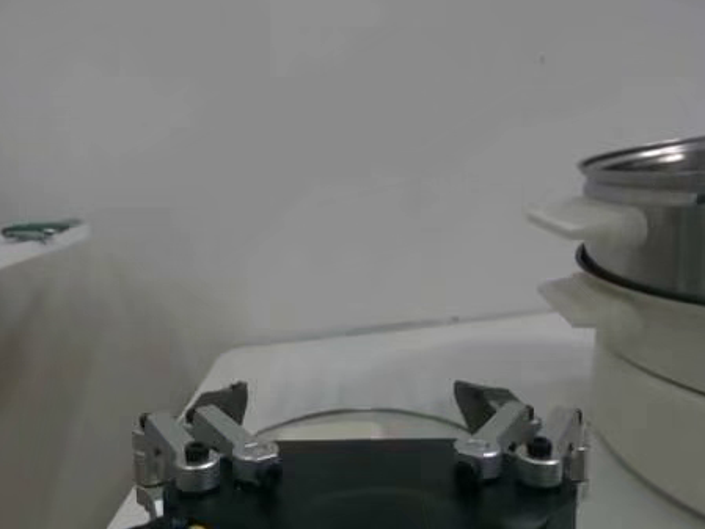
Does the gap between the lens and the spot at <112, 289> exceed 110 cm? No
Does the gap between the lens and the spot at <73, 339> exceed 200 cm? No
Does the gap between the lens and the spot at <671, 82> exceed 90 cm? No
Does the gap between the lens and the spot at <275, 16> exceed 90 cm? No
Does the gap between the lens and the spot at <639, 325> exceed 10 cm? Yes
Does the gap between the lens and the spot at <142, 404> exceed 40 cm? Yes
